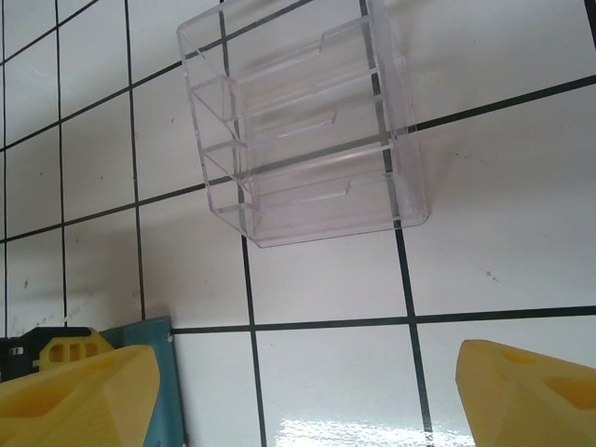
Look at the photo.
the point at (154, 144) / the point at (516, 139) distance (cm) ... 25
camera range gap the point at (154, 144) over the point at (120, 388) (cm) ... 21
shallower of the point at (277, 345) and the point at (454, 49) ... point at (454, 49)
Euclidean the point at (277, 345)–the point at (454, 49) (cm) ... 19
distance from the point at (349, 363) to the point at (318, 371) (cm) ... 2
closer to viewer the point at (349, 363) vs the point at (516, 139) ... point at (516, 139)
